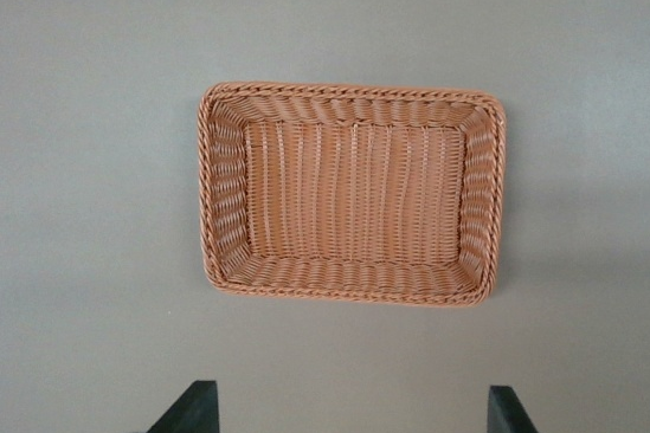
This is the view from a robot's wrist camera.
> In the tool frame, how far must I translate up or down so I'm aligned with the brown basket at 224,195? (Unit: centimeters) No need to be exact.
You'd move 8 cm up.
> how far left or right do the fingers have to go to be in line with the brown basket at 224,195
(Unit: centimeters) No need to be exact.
Roughly 18 cm to the left.
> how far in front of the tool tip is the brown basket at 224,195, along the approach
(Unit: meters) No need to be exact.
0.40 m from the fingertips.
